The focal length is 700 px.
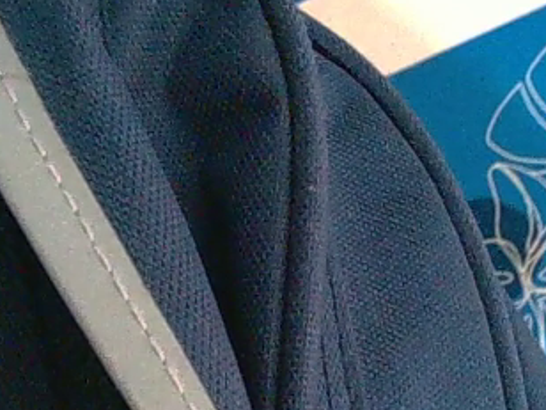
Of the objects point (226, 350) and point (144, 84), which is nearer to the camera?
point (226, 350)

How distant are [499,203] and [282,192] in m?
0.656

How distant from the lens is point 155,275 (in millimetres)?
74

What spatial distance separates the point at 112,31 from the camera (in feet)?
0.324

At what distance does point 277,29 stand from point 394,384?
0.193ft

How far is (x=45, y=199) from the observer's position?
0.225 ft

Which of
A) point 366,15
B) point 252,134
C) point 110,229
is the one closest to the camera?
point 110,229

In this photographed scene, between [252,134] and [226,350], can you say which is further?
[252,134]

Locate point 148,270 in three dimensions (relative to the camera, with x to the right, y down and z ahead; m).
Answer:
(-0.013, 0.007, 0.073)

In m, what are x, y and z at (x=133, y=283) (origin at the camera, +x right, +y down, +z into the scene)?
(-0.014, 0.008, 0.069)

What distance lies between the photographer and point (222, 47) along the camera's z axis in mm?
104

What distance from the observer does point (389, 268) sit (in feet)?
0.400

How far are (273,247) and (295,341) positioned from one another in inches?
0.50

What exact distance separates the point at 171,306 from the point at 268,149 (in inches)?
1.23

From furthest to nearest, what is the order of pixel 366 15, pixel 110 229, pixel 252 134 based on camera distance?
1. pixel 366 15
2. pixel 252 134
3. pixel 110 229

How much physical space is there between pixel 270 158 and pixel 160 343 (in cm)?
3.6

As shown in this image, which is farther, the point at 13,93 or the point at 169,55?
the point at 169,55

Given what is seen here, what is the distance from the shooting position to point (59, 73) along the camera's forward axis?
0.267 feet

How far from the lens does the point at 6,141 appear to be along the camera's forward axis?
0.070 metres

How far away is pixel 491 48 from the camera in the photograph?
71.1 cm

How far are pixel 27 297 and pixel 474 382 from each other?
76 millimetres

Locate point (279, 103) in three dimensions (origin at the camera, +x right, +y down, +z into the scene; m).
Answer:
(0.001, -0.014, 0.098)

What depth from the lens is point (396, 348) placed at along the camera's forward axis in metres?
0.116
